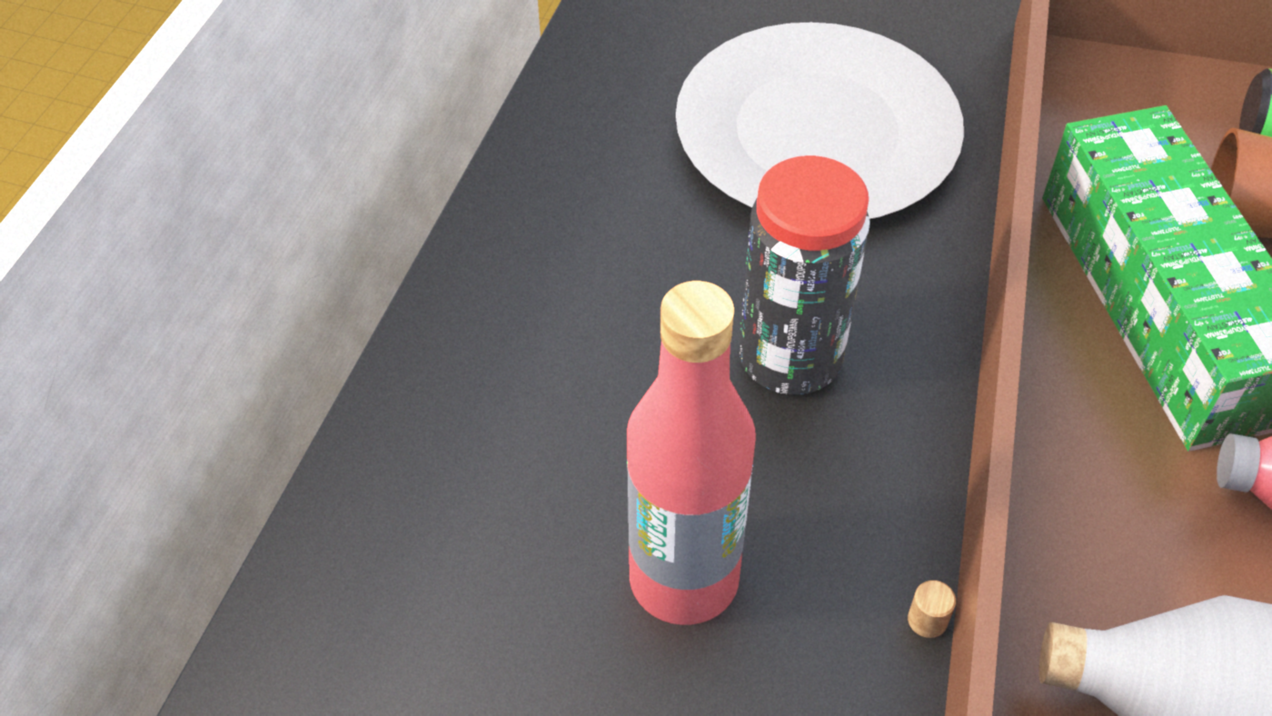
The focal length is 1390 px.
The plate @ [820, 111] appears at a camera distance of 97 centimetres.
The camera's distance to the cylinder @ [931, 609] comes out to 72 centimetres.
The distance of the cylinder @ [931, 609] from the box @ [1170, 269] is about 25 centimetres.
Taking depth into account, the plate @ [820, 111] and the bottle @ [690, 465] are 42 centimetres apart.
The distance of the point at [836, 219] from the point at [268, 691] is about 38 centimetres.
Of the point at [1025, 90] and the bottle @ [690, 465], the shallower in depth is the bottle @ [690, 465].
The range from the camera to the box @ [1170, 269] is 79 centimetres.
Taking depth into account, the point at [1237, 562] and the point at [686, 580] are 31 centimetres apart.
